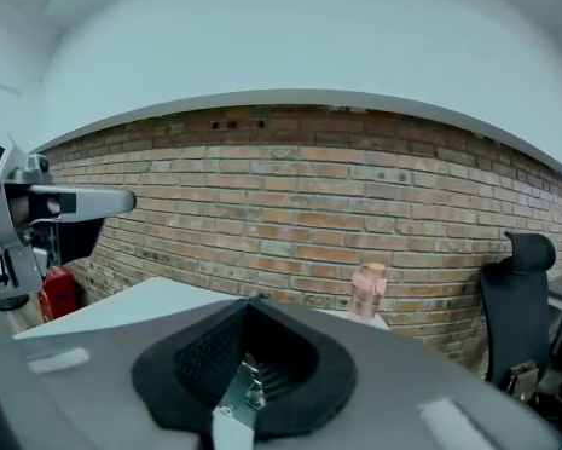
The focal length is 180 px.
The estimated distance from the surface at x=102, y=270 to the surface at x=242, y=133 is 44.0 inches.
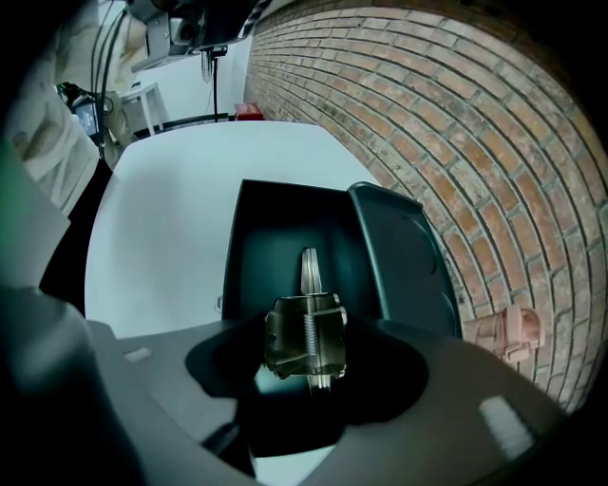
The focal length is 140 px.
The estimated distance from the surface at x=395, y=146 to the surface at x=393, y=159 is 1.7 inches.
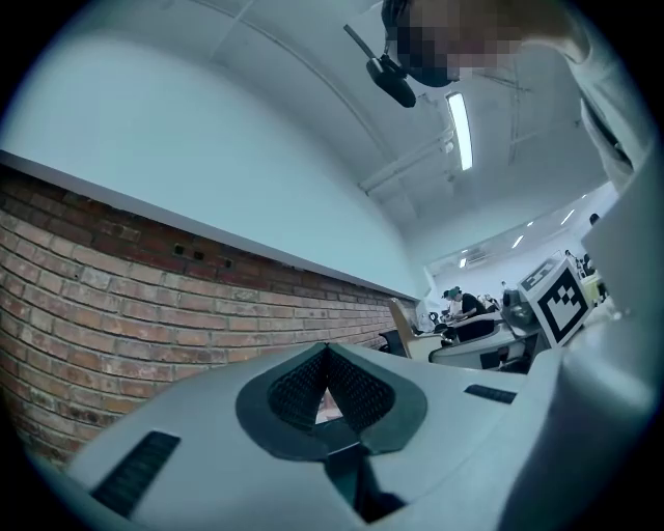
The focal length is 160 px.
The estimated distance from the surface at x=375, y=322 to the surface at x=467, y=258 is 219.6 inches.
